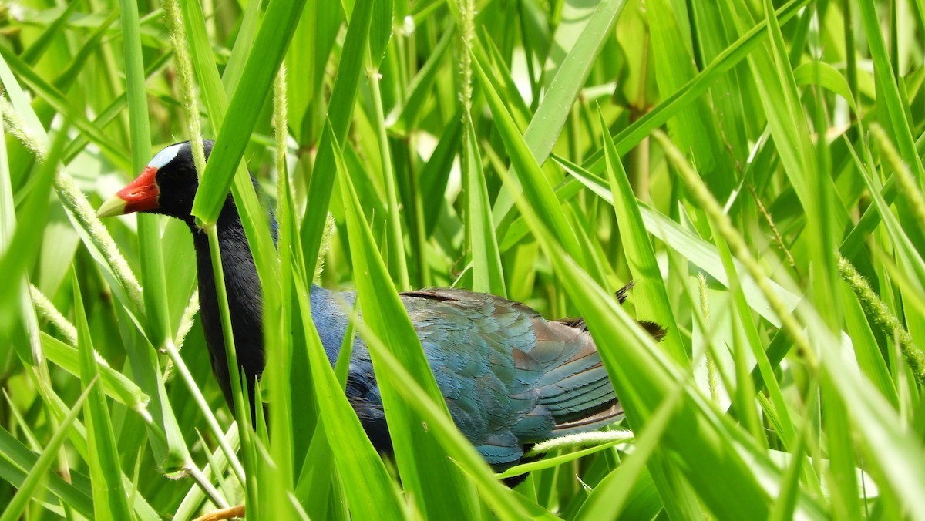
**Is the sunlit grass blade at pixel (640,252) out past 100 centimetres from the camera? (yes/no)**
no

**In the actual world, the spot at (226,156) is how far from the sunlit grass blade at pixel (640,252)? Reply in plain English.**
Taking depth into account, the spot at (226,156) and the sunlit grass blade at pixel (640,252) are 21.4 centimetres apart.

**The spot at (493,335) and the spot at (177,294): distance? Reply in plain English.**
The segment joining the spot at (493,335) and the spot at (177,294) has a length of 23.2 centimetres.

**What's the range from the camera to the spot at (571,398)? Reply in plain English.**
In this image, the depth of the spot at (571,398) is roughly 97.2 centimetres.

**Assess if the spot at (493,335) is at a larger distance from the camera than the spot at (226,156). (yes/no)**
yes

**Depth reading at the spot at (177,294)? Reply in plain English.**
The camera's distance to the spot at (177,294) comes out to 83.2 centimetres.

